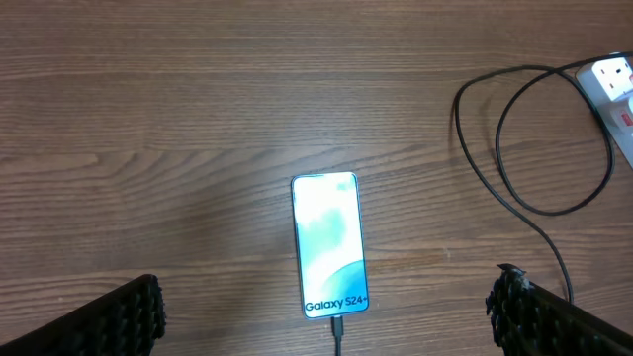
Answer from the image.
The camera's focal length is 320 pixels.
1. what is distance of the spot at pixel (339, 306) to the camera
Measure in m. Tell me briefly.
Close to 0.357 m.
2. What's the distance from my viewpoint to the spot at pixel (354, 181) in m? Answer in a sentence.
The camera is 0.374 m from the spot at pixel (354, 181).
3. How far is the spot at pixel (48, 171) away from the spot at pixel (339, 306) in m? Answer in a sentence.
I'd say 0.338 m.
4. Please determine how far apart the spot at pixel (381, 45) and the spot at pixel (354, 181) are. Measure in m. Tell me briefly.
Around 0.179 m.
